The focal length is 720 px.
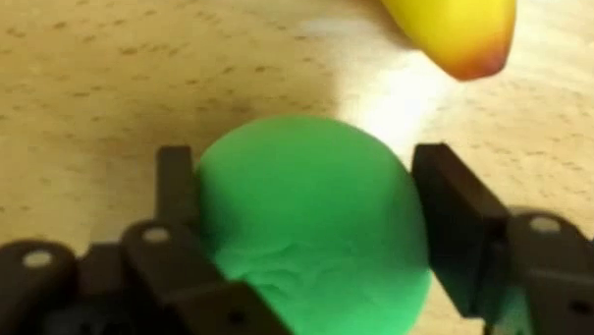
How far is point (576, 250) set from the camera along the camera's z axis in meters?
0.123

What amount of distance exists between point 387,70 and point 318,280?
0.067 m

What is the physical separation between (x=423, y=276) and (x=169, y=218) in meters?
0.058

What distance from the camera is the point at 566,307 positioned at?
102mm

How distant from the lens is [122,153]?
178 millimetres

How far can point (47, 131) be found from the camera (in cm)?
17.0

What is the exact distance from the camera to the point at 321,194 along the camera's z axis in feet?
0.493

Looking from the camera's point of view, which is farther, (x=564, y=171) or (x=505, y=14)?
(x=564, y=171)

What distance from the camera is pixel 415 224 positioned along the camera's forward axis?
158mm

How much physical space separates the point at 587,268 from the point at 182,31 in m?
0.102

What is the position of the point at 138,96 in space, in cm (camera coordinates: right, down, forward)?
(-3.9, -1.7, 17.4)

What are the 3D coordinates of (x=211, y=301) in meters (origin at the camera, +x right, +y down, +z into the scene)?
(-0.012, 0.019, 0.099)

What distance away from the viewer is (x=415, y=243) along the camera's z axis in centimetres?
15.7

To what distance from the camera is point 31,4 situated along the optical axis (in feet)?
0.519

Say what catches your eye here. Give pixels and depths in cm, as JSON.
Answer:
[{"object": "bright green round toy", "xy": [313, 240], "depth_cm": 14.7}]

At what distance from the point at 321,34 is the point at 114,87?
0.174 ft

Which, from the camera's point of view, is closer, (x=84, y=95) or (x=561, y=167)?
(x=84, y=95)

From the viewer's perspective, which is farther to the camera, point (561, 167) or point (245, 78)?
point (561, 167)
